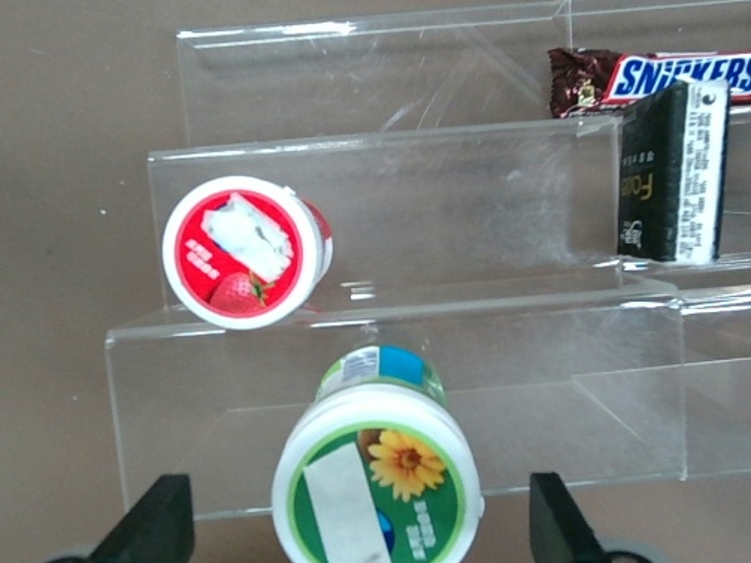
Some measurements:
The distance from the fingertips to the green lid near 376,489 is 10 mm.
